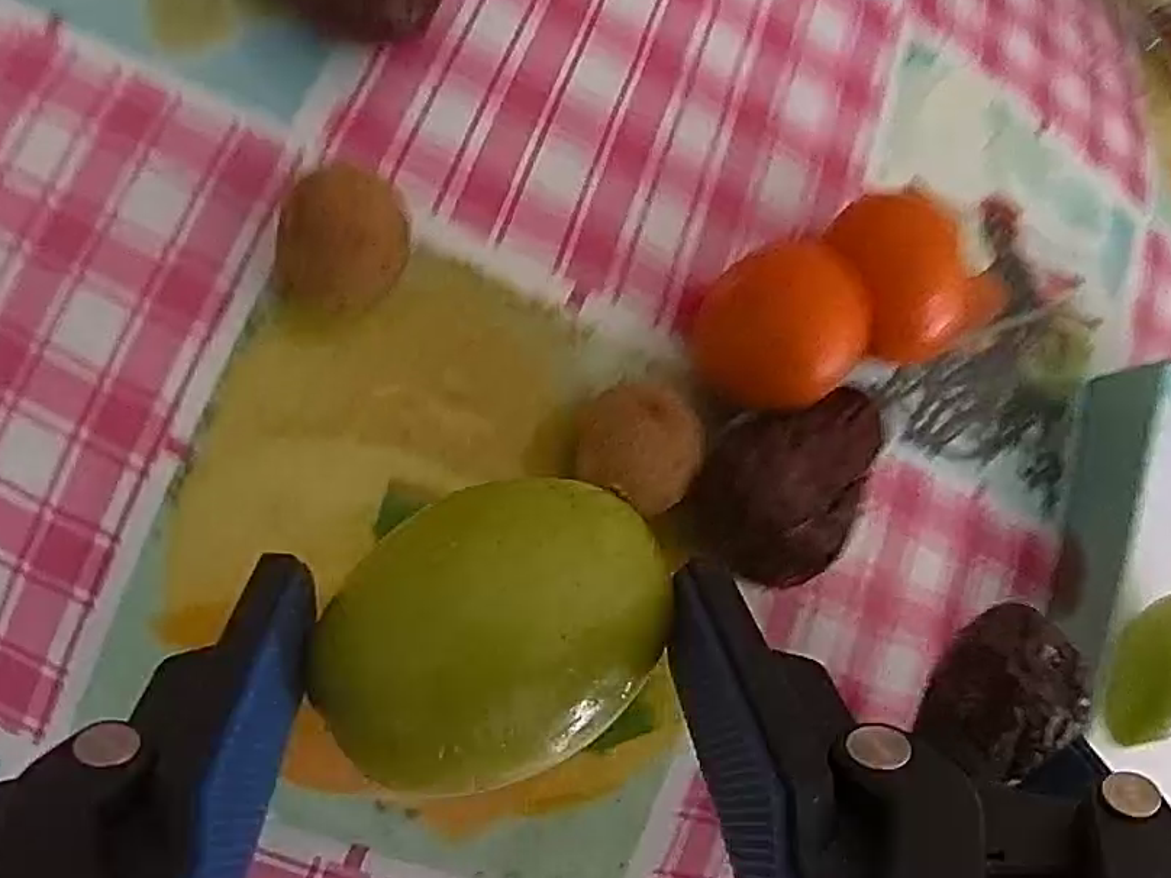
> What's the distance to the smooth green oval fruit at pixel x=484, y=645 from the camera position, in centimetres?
10.2 centimetres
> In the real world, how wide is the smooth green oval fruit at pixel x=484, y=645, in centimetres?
4.8 centimetres
